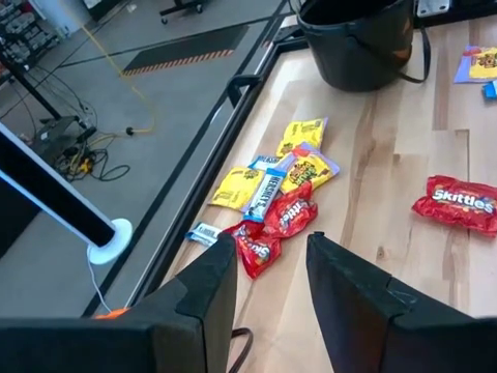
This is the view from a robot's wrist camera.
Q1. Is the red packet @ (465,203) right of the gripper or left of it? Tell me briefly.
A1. From what I can see, right.

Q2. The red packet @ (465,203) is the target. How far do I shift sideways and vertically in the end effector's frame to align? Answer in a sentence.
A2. Go 23.0 cm to the right and 8.1 cm down.

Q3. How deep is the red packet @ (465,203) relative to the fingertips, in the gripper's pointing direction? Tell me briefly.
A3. Looks like 23.7 cm.

